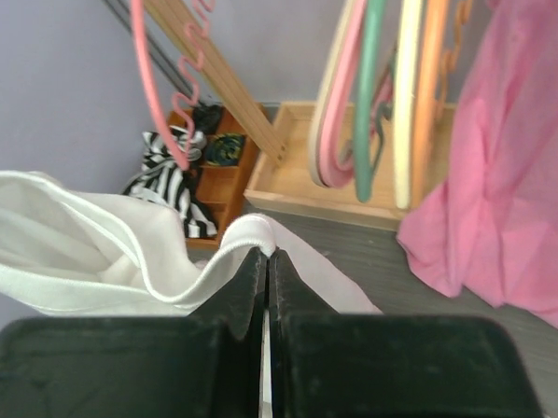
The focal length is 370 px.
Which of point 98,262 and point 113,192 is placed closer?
point 98,262

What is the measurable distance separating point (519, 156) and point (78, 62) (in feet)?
2.528

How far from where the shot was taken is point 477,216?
21.26 inches

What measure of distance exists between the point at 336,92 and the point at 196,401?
0.222 metres

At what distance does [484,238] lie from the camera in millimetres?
531

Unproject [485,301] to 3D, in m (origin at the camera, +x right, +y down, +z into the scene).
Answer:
(0.303, 0.136, 0.536)

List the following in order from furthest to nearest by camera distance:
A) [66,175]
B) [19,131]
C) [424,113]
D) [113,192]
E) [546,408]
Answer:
1. [113,192]
2. [66,175]
3. [19,131]
4. [546,408]
5. [424,113]

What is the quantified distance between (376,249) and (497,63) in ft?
1.063

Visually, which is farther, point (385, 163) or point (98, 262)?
point (385, 163)

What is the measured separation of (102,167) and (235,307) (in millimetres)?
811

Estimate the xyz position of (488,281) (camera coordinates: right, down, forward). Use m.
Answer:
(0.302, 0.104, 0.527)

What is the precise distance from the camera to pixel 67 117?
70.5cm

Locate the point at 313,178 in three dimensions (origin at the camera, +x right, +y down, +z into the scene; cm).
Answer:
(2.5, -2.1, 25.9)

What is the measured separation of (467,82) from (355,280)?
1.135 feet

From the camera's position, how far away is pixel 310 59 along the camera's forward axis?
73.4cm

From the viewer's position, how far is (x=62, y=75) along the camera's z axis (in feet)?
2.245

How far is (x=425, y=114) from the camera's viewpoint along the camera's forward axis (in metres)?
0.225

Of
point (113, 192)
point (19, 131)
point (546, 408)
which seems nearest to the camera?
point (546, 408)

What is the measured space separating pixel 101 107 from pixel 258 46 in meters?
0.356

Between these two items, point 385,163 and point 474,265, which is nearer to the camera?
point 474,265

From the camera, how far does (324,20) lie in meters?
0.645

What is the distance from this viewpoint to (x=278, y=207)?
0.721 meters

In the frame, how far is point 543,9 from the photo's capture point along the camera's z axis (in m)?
0.398
